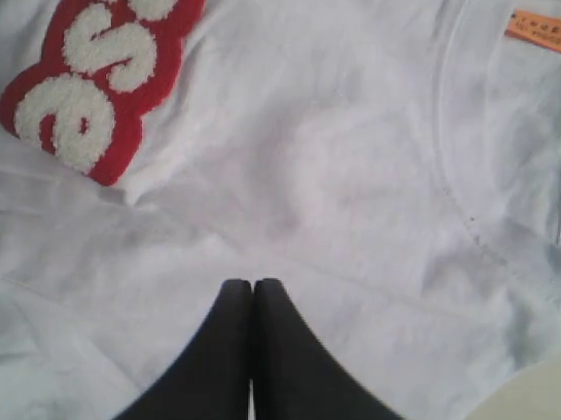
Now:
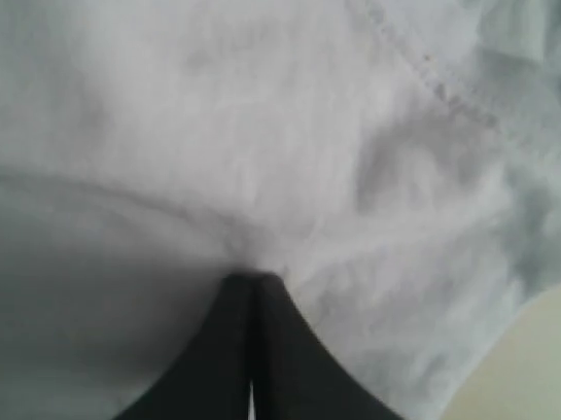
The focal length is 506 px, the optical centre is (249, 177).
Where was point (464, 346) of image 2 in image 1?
[403, 345]
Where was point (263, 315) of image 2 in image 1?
on the gripper
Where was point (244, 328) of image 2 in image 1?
on the gripper
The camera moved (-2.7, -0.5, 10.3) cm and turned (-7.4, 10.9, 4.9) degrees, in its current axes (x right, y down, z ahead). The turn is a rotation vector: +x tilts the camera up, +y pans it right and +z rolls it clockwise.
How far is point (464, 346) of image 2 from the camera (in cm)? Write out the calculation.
Same point in image 1: (403, 345)
Lens distortion: small
With the camera's turn undone = (403, 345) rotated by (7.4, -10.9, -4.9) degrees = (309, 261)
Shift in x = 309 - 464 = -155 px
Pixels from centre = 309 - 249 = 60 px
Depth = (focal length · move right - pixels from centre · move ahead) / shift = (506 · (-2.7) - 60 · 10.3) / (-155) = (-1366.2 - 618) / (-155) = -1984.2 / (-155) = 12.8 cm
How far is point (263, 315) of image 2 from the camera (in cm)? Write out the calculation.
Same point in image 1: it moves with the camera, so can't triangulate
Estimated depth ≈ 9.8 cm
